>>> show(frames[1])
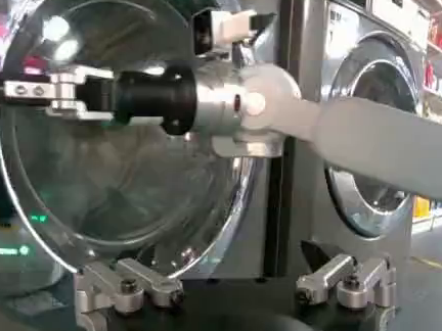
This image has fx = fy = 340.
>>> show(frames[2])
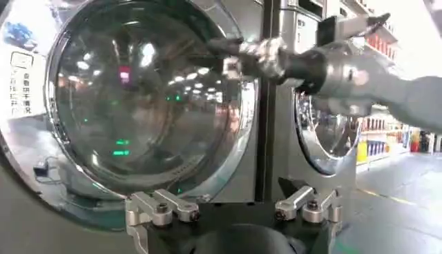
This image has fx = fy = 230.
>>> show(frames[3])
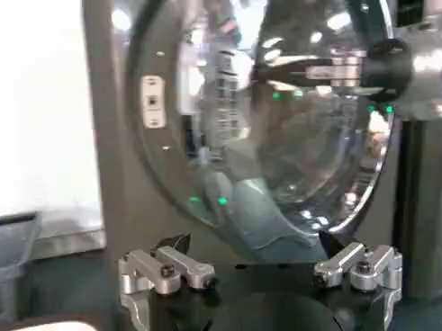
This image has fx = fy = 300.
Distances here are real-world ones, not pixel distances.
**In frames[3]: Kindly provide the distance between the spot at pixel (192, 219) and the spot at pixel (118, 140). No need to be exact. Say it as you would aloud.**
nineteen centimetres

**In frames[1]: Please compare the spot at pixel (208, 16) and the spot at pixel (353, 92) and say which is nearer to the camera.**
the spot at pixel (208, 16)

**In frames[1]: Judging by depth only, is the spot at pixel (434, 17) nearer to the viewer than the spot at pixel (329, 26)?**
no

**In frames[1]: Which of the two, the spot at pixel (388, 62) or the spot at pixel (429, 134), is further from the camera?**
the spot at pixel (388, 62)

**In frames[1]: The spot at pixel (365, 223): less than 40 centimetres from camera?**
no

